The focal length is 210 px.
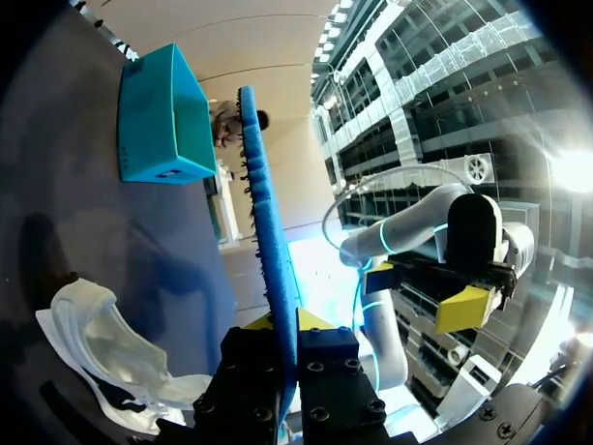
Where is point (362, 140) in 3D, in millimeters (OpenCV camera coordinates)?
(2284, -2845, 6456)

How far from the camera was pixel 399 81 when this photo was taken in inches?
142.80

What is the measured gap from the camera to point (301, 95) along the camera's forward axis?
2227mm

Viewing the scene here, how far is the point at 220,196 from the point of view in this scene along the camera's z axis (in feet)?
5.63

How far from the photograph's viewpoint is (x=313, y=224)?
244.3 centimetres

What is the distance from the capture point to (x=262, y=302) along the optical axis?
2.22 meters

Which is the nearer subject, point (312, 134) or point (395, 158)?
point (312, 134)

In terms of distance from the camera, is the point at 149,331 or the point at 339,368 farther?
the point at 149,331

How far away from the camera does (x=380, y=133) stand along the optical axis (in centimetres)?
554.3

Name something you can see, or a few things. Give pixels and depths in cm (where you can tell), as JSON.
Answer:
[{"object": "insole", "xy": [267, 234], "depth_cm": 6.8}, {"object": "shoe", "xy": [111, 349]}]

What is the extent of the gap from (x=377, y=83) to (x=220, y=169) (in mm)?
5042

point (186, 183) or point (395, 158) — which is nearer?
point (186, 183)

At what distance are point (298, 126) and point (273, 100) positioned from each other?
1.604 ft

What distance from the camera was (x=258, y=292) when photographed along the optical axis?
7.291 ft

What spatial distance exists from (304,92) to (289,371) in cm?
272.7

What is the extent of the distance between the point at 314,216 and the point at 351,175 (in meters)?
5.53

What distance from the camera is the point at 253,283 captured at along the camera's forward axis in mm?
2218

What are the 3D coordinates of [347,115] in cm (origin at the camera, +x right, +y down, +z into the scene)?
(181.1, -376.7, 635.1)
